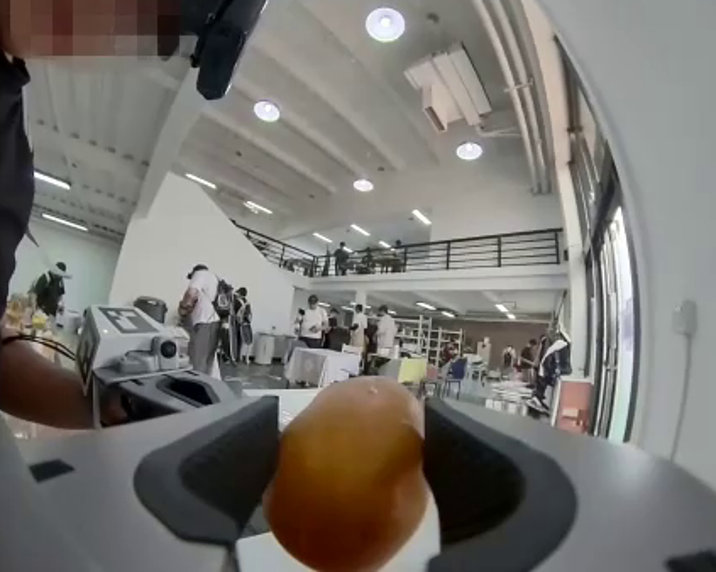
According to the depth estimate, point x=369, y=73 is 1.95 m from the camera.
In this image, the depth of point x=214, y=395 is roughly 0.17 m.
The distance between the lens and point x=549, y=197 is 2.35 m.
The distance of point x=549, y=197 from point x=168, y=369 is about 3.31 m.
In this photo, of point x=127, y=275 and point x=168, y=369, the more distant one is point x=127, y=275.
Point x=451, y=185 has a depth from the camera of 2.97 m.
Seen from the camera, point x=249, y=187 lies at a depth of 3.85 m.
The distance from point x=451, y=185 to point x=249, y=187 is 3.13 m.
